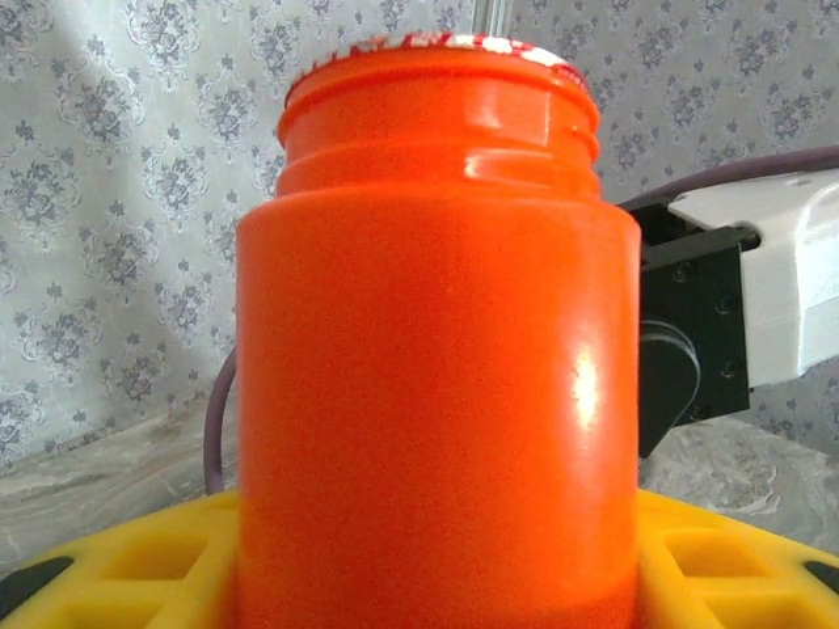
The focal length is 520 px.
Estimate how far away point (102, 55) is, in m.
0.416
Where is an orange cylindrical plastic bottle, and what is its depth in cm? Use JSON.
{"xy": [438, 275], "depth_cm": 4.7}
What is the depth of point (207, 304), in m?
0.563
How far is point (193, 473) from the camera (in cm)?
45.8
